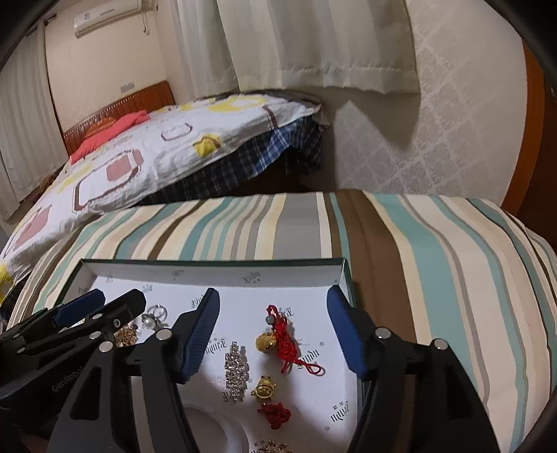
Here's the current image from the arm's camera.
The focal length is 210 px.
Query: What's the camera depth reading for the spot at pixel (219, 402), in inches? Tell me briefly.
Result: Maybe 4.6 inches.
Query: What's the camera depth reading for the spot at pixel (193, 141), in inches? Tell me briefly.
Result: Maybe 22.0 inches.
Query: What's the camera depth reading for the spot at pixel (143, 108), in inches? Tell me briefly.
Result: Maybe 69.1 inches.
Query: What's the camera depth reading for the spot at pixel (327, 169), in inches? Tell me briefly.
Result: Maybe 35.1 inches.
Query: What's the camera depth reading for the spot at pixel (227, 200), in inches? Tell me briefly.
Result: Maybe 13.4 inches.
